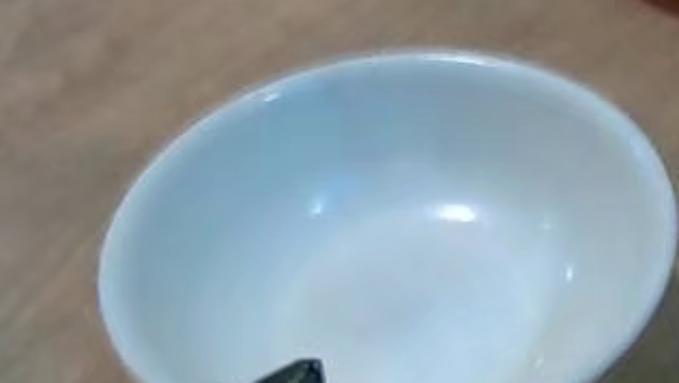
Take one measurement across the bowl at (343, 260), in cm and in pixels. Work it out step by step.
Actual span ≈ 15.0 cm
Endpoints: (99, 260), (673, 260)
Span in the image = 673 - 99 = 574 px
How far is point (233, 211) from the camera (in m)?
0.273
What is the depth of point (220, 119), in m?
0.278
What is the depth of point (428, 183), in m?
0.293
